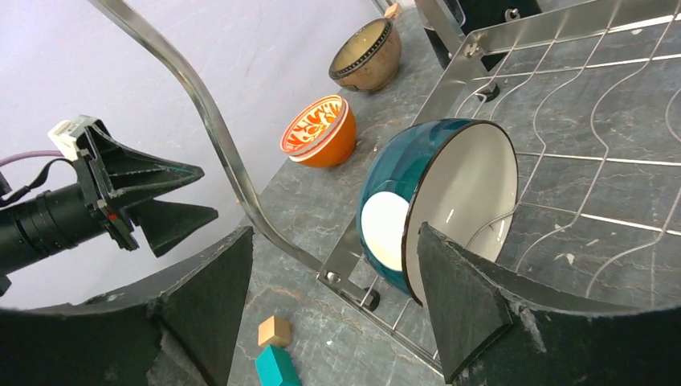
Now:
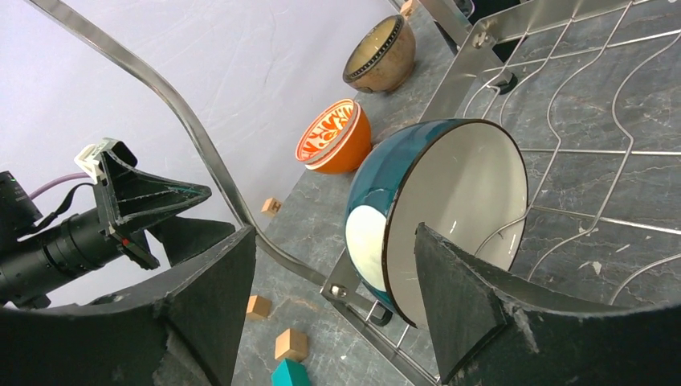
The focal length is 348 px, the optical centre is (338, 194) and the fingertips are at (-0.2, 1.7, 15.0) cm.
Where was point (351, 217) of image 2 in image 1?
[370, 203]
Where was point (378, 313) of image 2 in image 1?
[367, 300]
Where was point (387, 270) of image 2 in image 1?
[405, 254]
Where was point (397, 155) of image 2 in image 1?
[418, 148]
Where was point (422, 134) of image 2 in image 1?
[440, 130]
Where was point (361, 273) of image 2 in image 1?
[376, 256]
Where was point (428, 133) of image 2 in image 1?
[446, 129]
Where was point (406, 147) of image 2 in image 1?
[426, 141]
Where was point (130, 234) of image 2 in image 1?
[120, 209]
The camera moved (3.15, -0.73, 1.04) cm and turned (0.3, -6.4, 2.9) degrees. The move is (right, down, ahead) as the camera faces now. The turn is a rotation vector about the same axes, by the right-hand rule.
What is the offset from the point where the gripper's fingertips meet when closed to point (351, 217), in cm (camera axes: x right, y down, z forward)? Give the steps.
In image 1: (370, 203)
Lens distortion: small
Without the rotation = (370, 203) rotated by (-0.3, 6.4, -2.9) degrees = (410, 202)
Disparity in x = 410 - 351 = 59 px
Pixels from centre = 410 - 338 = 72 px
Depth = (focal length × move right - pixels from centre × move ahead) / disparity = (348 × 3.15 - 72 × 1.04) / 59 = (1096.2 - 74.88) / 59 = 1021.32 / 59 = 17.3 cm
Right of the camera = (x - centre x) × depth / focal length = (351 - 338) × 17.3 / 348 = 0.6 cm
Down from the camera = (y - centre y) × depth / focal length = (217 - 194) × 17.3 / 348 = 1.1 cm
From the fingertips = (right, down, depth) - fingertips = (0.6, 1.1, 17.3) - (-0.2, 1.7, 15.0) = (0.8, -0.6, 2.3) cm
Between the fingers? no
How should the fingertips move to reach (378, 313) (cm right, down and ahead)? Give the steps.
In image 1: (367, 300)
Lens distortion: small
Without the rotation = (367, 300) rotated by (-0.3, 6.4, -2.9) degrees = (412, 301)
Disparity in x = 412 - 378 = 34 px
Pixels from centre = 412 - 338 = 74 px
Depth = (focal length × move right - pixels from centre × move ahead) / disparity = (348 × 3.15 - 74 × 1.04) / 34 = (1096.2 - 76.96) / 34 = 1019.24 / 34 = 30.0 cm
Right of the camera = (x - centre x) × depth / focal length = (378 - 338) × 30.0 / 348 = 3.4 cm
Down from the camera = (y - centre y) × depth / focal length = (313 - 194) × 30.0 / 348 = 10.3 cm
From the fingertips = (right, down, depth) - fingertips = (3.4, 10.3, 30.0) - (-0.2, 1.7, 15.0) = (3.6, 8.6, 15.0) cm
Between the fingers? no
